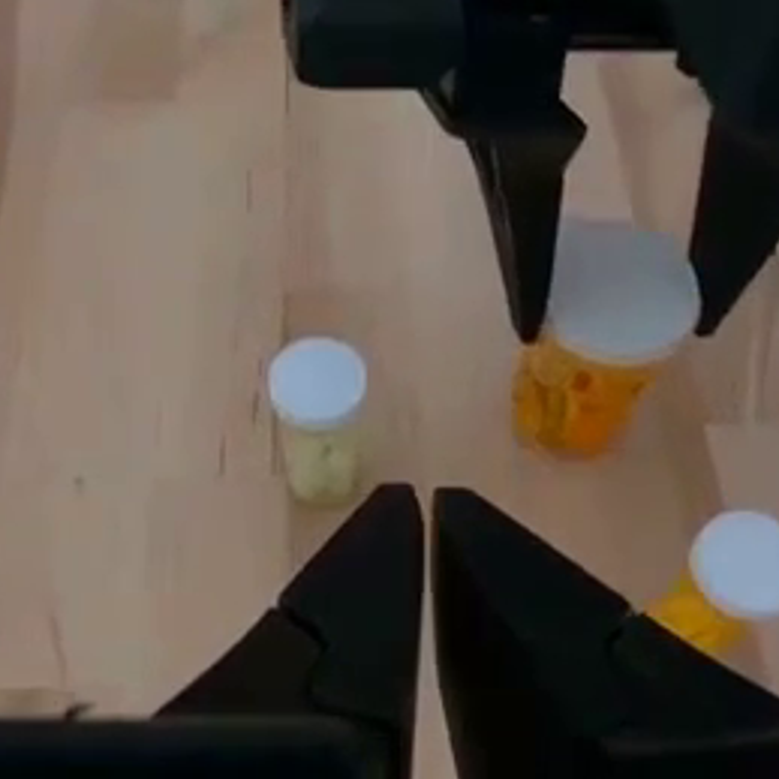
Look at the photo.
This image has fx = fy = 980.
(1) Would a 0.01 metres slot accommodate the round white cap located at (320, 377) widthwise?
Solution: no
